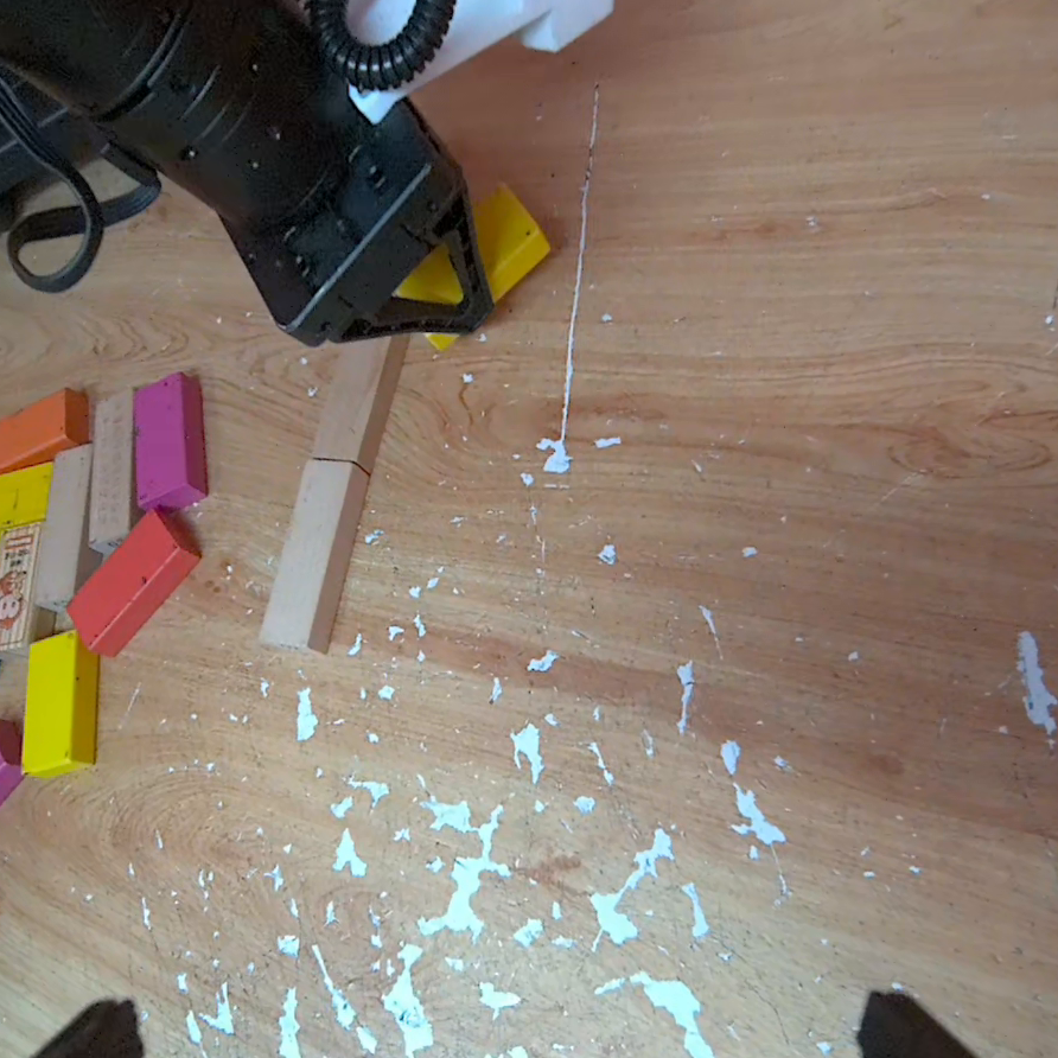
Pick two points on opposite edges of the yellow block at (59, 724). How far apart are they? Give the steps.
Physical size ≈ 6.0 cm
Edge pixels: (57, 774), (64, 632)
Apparent size = sqrt((64 - 57)^2 + (774 - 632)^2) = 142 px
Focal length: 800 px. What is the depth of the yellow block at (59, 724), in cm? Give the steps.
Depth = focal length * physical size / apparent size = 800 * 6.0 / 142 = 33.8 cm
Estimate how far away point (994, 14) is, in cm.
30.7
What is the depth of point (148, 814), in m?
0.340
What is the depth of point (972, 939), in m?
0.227
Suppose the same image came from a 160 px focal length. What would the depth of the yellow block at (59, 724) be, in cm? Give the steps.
Depth = focal length * physical size / apparent size = 160 * 6.0 / 142 = 6.8 cm
